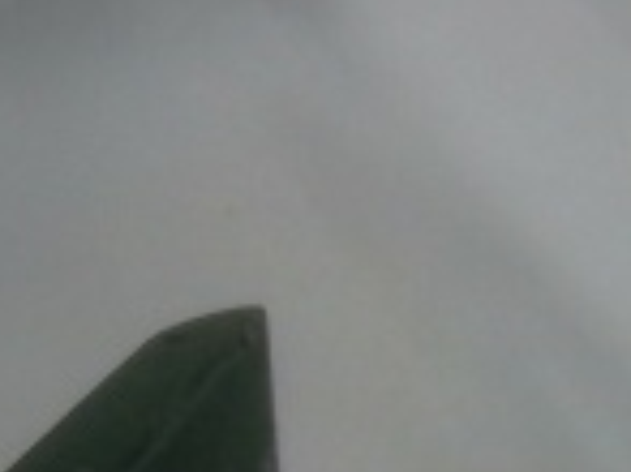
<question>whats closer to the camera the spot at 431,246 or the spot at 109,431</question>
<answer>The spot at 109,431</answer>
<question>Distance of the spot at 615,465 from the lens?</question>
<answer>Roughly 18.5 cm</answer>
<question>So how far away from us is the spot at 624,199 in this picture?</question>
<answer>Roughly 23.3 cm</answer>
<question>What's the distance from my viewpoint to the spot at 208,165?</question>
<answer>Roughly 26.0 cm</answer>
<question>please estimate depth for the spot at 525,165</question>
<answer>Roughly 24.5 cm</answer>
<question>How far is the spot at 118,148 from me, looking through this camera?</question>
<answer>Roughly 26.7 cm</answer>
<question>Estimate how far the spot at 615,465 lies from the spot at 525,165 in the physical scene.</question>
<answer>Roughly 9.0 cm</answer>
